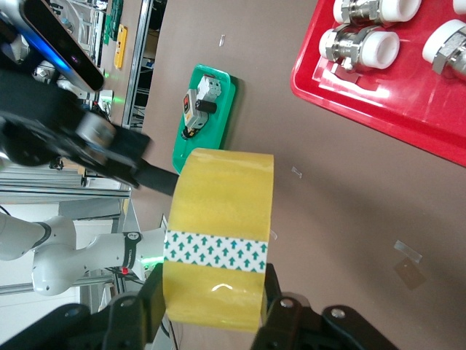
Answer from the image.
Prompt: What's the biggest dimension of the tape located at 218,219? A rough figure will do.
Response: Approximately 10 cm

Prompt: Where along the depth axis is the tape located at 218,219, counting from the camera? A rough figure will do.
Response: Approximately 14 cm

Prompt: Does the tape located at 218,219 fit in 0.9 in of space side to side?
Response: No

